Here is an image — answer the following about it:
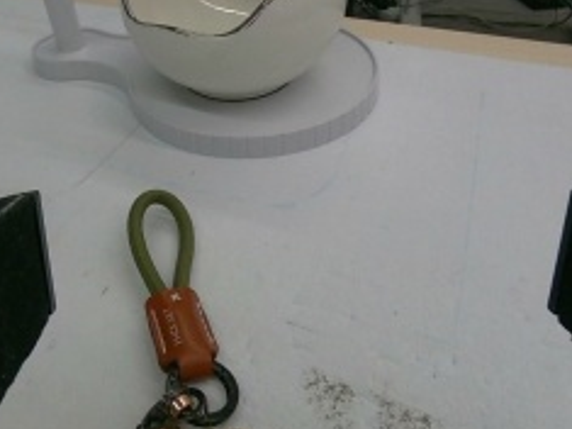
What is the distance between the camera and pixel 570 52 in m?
0.419

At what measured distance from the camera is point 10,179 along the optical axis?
0.945 ft

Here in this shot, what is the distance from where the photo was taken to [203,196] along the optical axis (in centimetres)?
28.0

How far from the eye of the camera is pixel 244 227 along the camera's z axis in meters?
0.263

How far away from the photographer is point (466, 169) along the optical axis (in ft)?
0.973

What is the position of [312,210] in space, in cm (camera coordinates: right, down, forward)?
(1.3, -0.2, 27.2)

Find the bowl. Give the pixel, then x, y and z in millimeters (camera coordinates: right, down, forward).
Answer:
[232,1], at (-37, -146, 354)

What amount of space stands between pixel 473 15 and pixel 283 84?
5.695ft

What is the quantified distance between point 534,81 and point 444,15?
160.9 cm

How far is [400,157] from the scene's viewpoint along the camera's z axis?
0.305 m

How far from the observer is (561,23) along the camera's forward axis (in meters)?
1.779

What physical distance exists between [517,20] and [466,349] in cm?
185.8

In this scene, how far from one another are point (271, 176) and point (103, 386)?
0.459 feet

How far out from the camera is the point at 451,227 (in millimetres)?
264

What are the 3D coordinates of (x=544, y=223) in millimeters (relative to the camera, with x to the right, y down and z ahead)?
(124, 4, 267)

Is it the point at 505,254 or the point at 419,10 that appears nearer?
the point at 505,254

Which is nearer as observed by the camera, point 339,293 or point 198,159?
point 339,293

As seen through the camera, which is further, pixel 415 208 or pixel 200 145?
pixel 200 145
